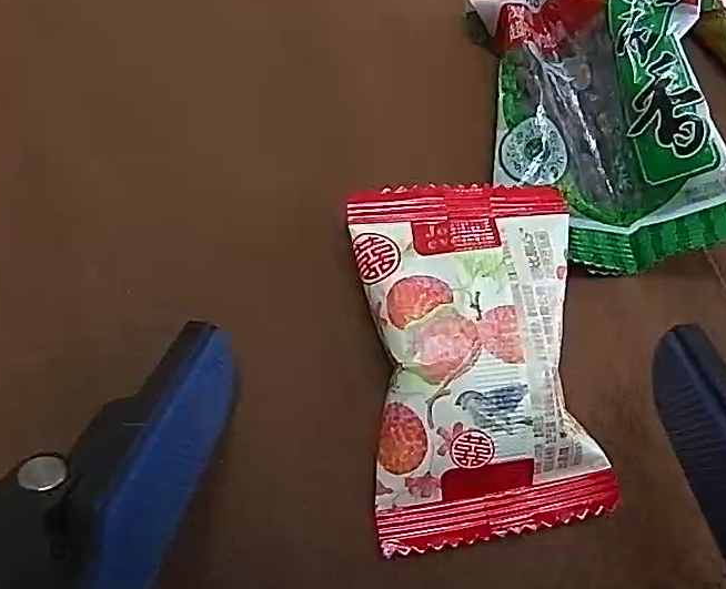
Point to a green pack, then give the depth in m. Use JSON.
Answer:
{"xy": [619, 122], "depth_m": 0.138}

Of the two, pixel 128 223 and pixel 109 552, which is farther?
pixel 128 223

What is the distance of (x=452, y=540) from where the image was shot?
11.8cm

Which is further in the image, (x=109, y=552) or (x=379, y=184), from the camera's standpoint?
(x=379, y=184)

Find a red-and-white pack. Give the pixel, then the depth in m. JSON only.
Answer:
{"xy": [475, 355], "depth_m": 0.122}

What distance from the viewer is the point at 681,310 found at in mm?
139

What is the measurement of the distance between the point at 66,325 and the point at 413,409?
0.223ft

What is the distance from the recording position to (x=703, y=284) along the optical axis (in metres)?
0.141

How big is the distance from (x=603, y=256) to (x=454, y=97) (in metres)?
0.051

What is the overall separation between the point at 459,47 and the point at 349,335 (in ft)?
0.254

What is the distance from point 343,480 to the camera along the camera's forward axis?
0.399ft

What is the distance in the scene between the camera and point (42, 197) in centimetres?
13.4

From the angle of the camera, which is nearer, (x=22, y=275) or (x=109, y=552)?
(x=109, y=552)

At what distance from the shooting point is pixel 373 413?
0.126m

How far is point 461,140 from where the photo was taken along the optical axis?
0.149m

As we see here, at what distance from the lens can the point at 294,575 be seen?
4.51 inches

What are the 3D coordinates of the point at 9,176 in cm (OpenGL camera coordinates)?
(-7.8, 2.2, -13.5)

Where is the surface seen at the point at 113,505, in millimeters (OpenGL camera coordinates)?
(-30, -26, -76)

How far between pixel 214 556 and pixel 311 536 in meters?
0.018
